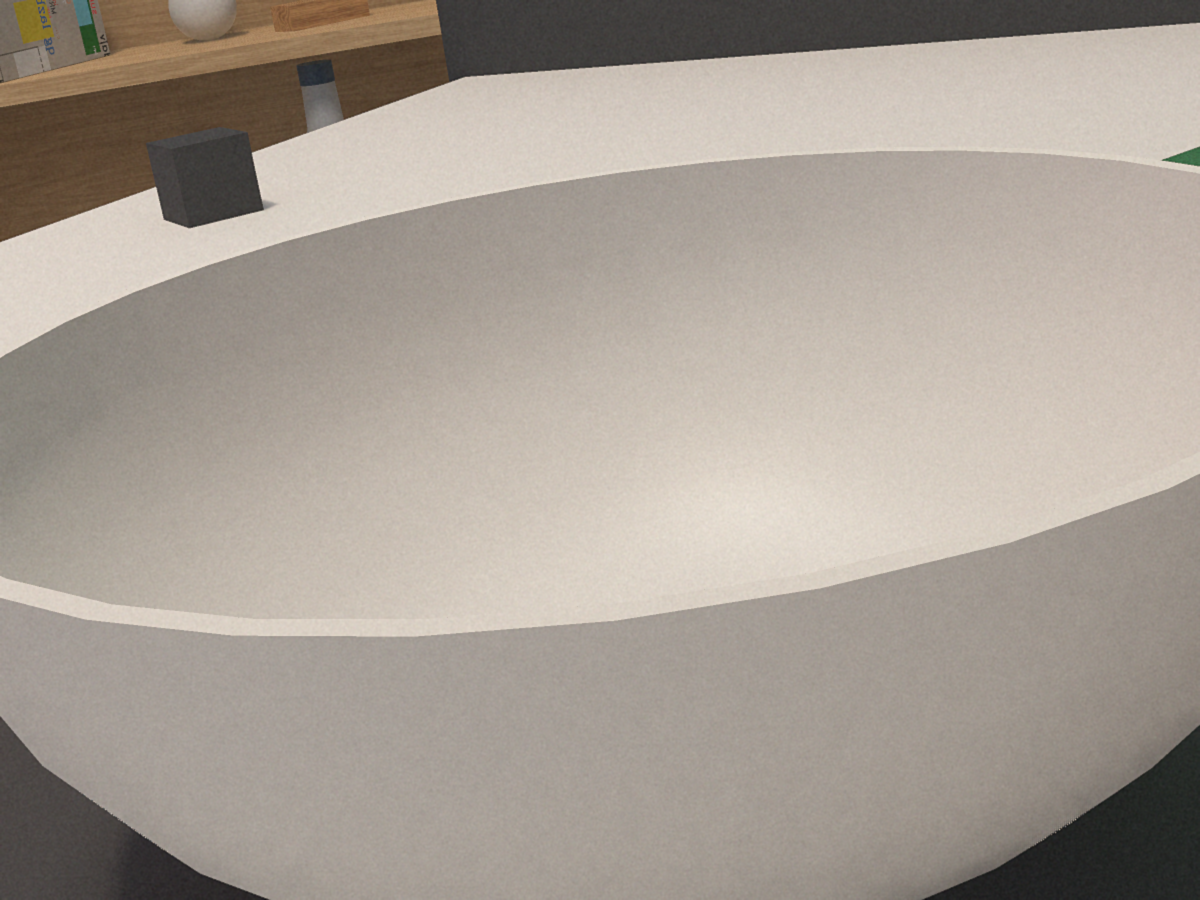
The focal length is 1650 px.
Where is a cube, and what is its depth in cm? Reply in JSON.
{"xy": [205, 176], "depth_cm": 66.7}
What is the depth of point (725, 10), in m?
0.916
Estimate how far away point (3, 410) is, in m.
0.230
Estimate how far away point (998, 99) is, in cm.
68.9
